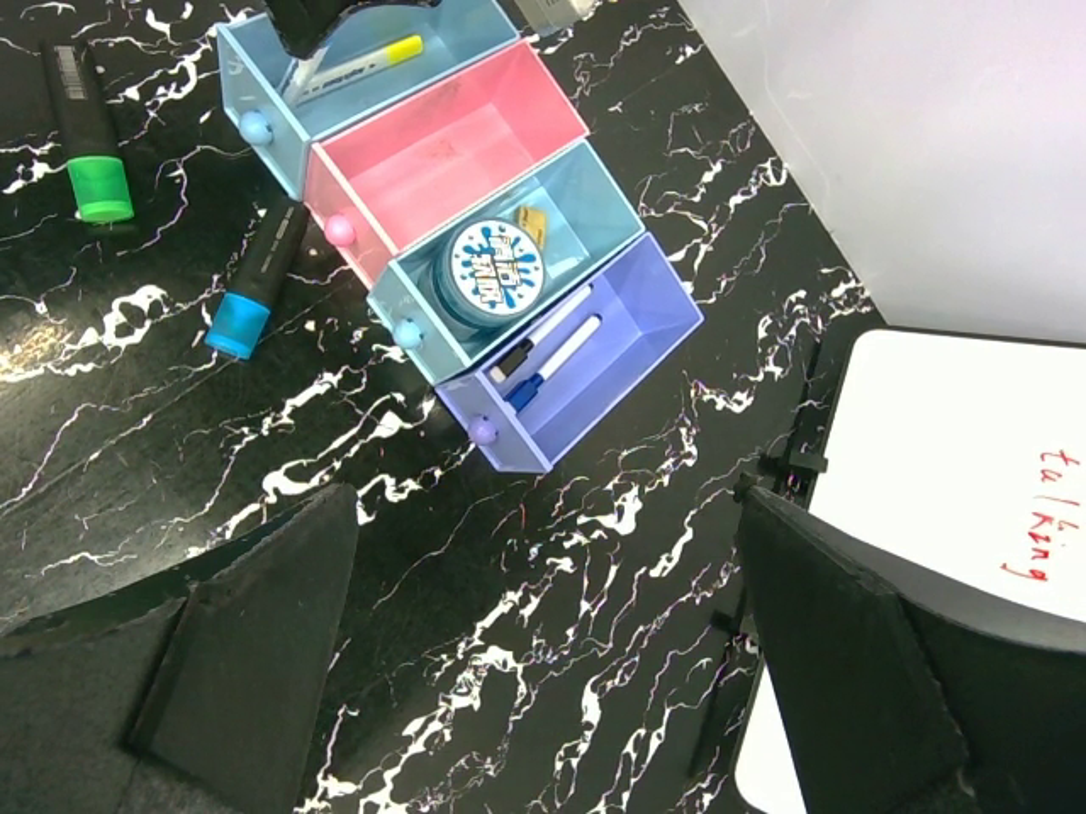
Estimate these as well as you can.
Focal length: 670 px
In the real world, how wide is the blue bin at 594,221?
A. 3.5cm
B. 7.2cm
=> B.
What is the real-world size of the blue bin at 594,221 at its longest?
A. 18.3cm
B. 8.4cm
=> A.
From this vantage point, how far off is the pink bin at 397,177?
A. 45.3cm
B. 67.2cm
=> A.
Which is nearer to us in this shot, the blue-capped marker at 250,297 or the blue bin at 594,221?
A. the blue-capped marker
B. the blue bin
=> A.
